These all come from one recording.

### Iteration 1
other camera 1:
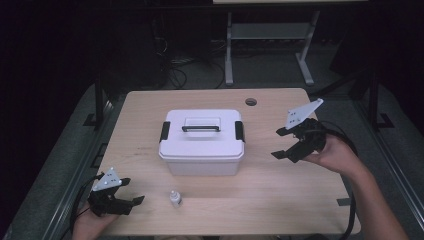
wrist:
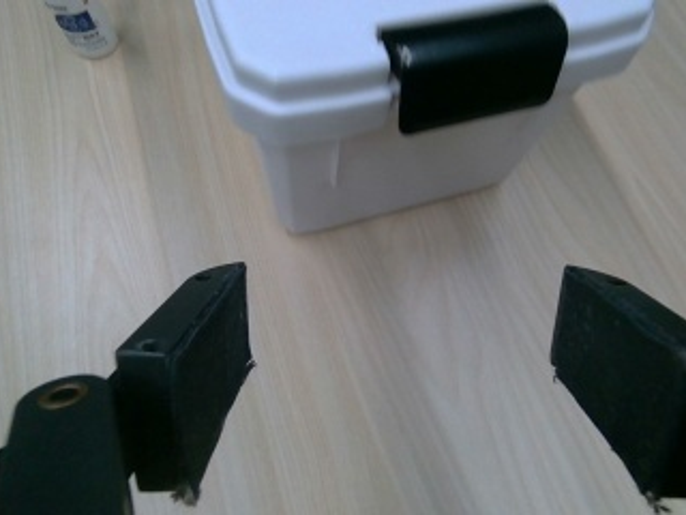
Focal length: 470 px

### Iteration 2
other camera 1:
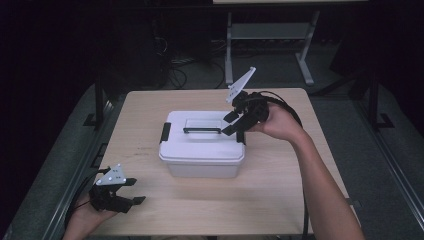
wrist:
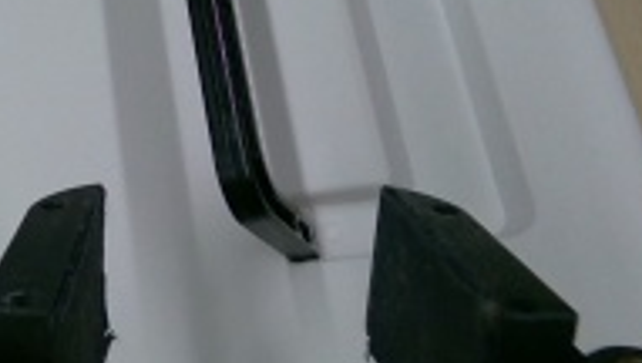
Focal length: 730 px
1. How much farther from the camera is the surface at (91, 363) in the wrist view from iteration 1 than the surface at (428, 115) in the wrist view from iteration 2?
5.9 cm
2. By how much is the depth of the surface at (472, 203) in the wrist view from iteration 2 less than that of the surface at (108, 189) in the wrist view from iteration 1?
10.2 cm
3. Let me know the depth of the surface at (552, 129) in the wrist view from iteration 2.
about 19.9 cm
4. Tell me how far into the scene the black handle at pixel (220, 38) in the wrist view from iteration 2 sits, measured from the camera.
about 14.0 cm
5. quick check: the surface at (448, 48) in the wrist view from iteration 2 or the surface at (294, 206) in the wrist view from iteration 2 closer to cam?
the surface at (294, 206) in the wrist view from iteration 2
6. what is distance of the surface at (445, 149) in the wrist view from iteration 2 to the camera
about 19.3 cm
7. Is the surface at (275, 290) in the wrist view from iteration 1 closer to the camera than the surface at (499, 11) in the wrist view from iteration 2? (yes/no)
no
